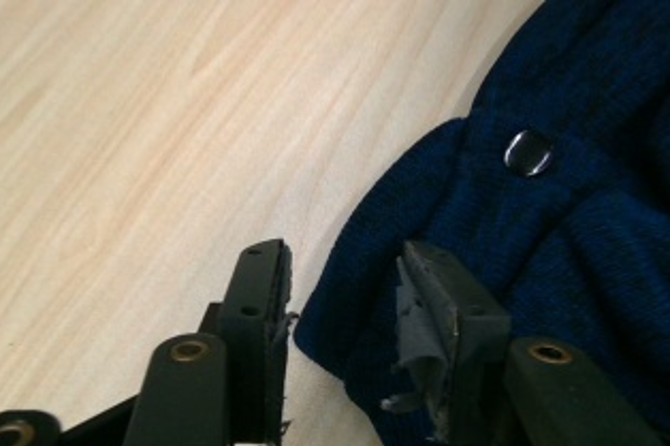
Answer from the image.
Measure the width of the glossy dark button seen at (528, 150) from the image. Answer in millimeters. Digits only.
14
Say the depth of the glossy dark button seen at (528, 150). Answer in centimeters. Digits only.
13.6
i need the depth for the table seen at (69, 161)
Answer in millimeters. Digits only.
183
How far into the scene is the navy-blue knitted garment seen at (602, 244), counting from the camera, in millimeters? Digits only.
124
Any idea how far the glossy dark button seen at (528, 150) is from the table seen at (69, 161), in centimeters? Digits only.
16.6
